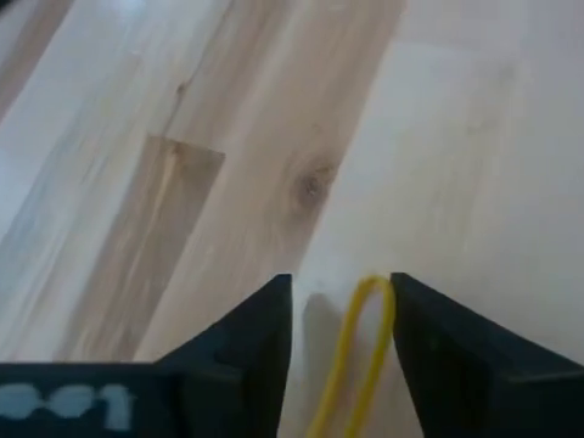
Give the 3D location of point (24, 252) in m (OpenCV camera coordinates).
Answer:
(-0.113, 0.014, 0.169)

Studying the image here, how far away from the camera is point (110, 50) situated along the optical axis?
0.192 metres

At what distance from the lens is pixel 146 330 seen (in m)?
0.139

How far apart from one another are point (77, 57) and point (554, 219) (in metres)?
0.217

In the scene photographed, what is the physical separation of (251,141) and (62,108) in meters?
0.104

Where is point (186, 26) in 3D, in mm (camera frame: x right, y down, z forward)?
(-47, -87, 180)

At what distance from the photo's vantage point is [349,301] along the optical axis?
11.9 cm

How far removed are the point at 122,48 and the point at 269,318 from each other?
6.64 inches

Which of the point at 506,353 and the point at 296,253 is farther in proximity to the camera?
the point at 296,253

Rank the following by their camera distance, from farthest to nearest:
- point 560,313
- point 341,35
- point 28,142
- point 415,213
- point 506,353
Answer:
point 28,142
point 341,35
point 415,213
point 560,313
point 506,353

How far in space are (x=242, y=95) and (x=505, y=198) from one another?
0.103m

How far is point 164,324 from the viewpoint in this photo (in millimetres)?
137

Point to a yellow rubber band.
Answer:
(357,347)

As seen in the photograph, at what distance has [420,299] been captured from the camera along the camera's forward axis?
0.086 m

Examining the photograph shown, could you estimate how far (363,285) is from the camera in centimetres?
11.9

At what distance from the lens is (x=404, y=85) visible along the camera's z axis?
0.135 metres

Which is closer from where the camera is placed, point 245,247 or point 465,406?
point 465,406

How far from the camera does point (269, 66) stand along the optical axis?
157 mm
